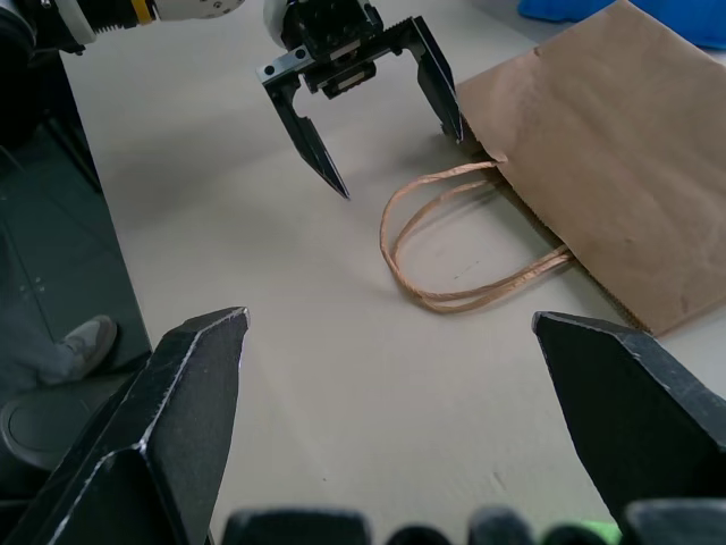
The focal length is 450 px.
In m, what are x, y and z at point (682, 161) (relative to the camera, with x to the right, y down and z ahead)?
(0.185, -0.063, 0.251)

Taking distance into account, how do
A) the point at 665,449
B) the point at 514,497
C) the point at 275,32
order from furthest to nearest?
the point at 275,32
the point at 514,497
the point at 665,449

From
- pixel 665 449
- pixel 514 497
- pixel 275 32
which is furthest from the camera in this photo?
pixel 275 32

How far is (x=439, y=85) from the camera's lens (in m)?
0.262

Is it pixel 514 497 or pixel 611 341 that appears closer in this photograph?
pixel 611 341

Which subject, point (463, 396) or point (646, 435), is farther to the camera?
point (463, 396)

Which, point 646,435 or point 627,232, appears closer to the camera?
point 646,435

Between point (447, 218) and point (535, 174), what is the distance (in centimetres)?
6.0

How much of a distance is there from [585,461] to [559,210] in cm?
20.5

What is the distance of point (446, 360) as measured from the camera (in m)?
0.228

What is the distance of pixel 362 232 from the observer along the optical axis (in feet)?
0.907

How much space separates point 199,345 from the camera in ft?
0.246

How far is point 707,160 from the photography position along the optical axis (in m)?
0.246

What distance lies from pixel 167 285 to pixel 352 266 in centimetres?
11.5

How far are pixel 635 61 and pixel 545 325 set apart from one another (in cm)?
26.4

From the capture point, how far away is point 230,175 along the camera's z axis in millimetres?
321

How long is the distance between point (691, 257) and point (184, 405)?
255 mm

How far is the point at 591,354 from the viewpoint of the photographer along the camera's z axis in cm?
8.2

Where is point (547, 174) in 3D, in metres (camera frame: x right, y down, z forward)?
(0.116, -0.060, 0.271)

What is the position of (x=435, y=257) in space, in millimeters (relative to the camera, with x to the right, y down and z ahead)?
(46, -9, 262)

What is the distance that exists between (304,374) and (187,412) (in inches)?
6.54

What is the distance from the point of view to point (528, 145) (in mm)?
282

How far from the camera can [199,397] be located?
0.072 metres
